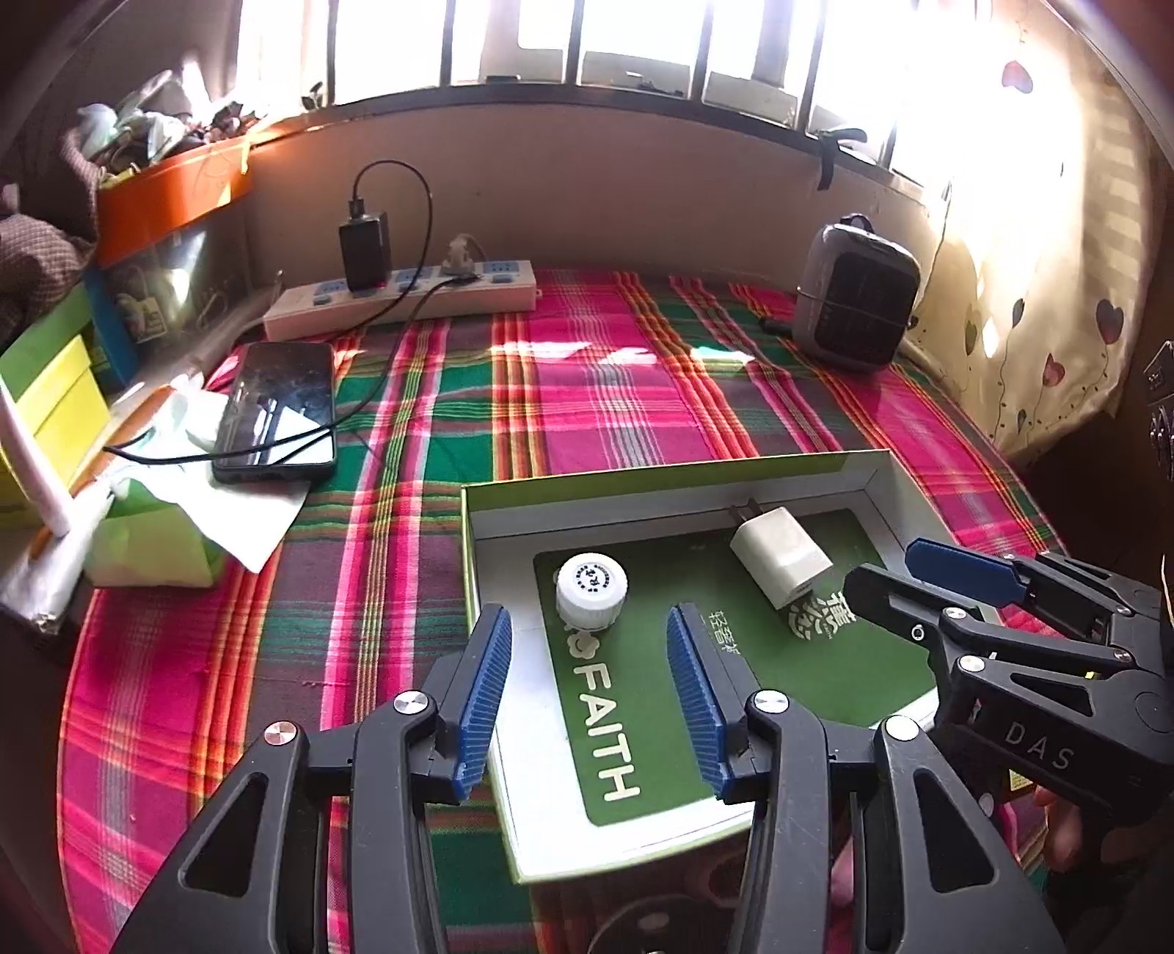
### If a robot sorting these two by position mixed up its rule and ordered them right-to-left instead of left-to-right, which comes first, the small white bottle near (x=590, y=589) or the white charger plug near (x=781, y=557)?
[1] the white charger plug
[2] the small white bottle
1

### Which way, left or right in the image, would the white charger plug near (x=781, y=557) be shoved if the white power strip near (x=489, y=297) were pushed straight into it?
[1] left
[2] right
2

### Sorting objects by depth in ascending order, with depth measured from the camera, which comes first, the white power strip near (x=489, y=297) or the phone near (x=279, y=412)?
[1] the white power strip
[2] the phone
2

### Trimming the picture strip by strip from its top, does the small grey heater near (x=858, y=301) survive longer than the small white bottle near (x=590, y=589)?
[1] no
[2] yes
1

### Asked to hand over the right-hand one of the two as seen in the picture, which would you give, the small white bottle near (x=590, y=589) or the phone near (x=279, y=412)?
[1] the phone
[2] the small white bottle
2

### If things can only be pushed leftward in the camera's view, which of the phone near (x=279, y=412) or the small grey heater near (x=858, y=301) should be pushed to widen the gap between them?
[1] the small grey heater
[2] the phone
2

